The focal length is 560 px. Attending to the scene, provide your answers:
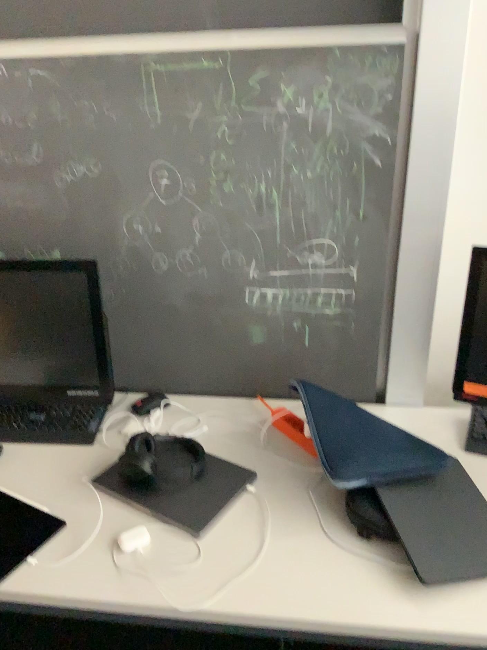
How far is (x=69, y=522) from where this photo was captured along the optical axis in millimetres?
1145

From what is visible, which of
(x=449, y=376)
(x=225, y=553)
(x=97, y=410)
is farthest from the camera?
(x=449, y=376)

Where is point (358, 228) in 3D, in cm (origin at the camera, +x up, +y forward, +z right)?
(24, 138, 28)

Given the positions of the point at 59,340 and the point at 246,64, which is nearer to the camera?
the point at 246,64

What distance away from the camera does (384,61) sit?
1222 mm

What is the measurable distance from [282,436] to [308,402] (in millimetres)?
177

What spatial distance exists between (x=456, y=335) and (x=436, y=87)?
726 mm

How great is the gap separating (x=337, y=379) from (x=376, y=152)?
0.62 meters

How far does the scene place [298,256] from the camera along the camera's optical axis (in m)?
1.43

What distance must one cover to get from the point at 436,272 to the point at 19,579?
129 cm

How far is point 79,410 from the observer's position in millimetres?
1479

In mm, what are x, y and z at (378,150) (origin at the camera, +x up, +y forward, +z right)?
(409, 1297, 317)

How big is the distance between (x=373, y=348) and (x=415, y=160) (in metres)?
0.50

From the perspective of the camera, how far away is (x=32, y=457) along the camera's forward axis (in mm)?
1339

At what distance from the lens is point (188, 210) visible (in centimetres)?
142

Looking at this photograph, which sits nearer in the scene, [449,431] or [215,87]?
[215,87]

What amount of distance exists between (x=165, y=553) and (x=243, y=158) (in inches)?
35.3

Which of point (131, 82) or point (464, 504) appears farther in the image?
point (131, 82)

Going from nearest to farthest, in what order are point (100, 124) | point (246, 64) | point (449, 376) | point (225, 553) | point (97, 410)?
1. point (225, 553)
2. point (246, 64)
3. point (100, 124)
4. point (97, 410)
5. point (449, 376)

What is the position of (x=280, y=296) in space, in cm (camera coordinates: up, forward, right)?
(8, 148, 10)

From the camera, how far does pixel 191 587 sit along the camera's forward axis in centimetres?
100

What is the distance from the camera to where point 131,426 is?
145 cm

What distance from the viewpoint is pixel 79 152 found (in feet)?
4.57
